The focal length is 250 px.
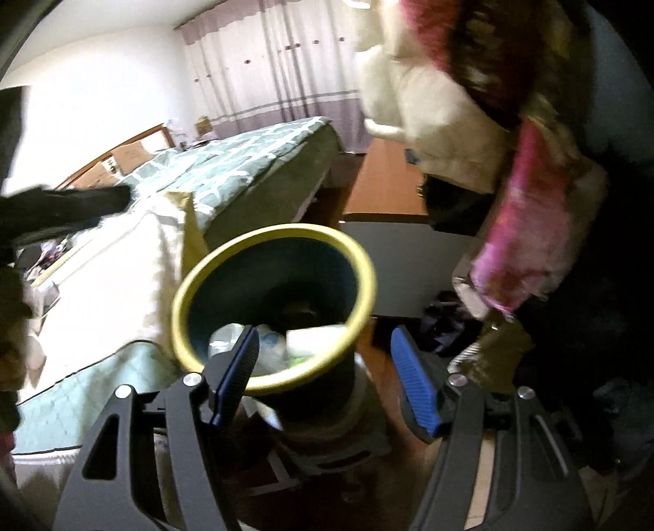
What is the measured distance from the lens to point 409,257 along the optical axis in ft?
2.032

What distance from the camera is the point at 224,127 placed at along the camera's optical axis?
2.825 m

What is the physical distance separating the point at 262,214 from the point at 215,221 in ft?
0.942

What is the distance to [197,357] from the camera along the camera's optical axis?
0.220 metres

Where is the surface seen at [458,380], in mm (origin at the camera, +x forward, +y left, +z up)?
(70, -45, -38)

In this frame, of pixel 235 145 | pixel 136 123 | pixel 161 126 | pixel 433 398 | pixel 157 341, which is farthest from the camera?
pixel 161 126

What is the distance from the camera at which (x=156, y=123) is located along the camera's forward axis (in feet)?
7.275

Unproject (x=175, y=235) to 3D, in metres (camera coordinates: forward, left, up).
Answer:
(0.373, 0.254, 0.057)

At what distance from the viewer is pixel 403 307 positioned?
0.746m

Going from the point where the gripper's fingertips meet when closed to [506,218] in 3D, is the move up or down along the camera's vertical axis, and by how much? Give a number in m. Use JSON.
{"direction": "up", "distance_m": 0.072}

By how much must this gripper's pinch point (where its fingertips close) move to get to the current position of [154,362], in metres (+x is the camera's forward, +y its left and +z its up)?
(0.033, 0.141, -0.041)

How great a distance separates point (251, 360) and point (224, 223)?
2.735ft

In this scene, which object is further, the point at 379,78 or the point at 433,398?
the point at 379,78

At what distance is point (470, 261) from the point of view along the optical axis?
0.251 metres

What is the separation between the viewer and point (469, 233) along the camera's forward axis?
1.128 ft

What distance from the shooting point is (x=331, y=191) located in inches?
82.97

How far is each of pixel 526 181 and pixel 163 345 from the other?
0.315 metres

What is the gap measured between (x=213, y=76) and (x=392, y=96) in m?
3.509

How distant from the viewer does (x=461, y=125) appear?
0.533 ft

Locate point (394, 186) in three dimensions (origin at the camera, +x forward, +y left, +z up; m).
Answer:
(0.677, -0.202, 0.234)

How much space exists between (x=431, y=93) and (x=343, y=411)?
0.463m

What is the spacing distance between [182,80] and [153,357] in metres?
3.918

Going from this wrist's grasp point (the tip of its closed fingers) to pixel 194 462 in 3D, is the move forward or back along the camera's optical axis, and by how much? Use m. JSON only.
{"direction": "back", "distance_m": 0.089}

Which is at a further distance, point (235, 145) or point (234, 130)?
point (234, 130)

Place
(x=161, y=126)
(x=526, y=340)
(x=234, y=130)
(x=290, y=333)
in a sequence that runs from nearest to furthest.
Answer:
(x=526, y=340), (x=290, y=333), (x=161, y=126), (x=234, y=130)

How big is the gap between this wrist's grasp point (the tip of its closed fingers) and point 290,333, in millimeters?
244

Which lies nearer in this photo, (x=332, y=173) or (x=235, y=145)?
(x=235, y=145)
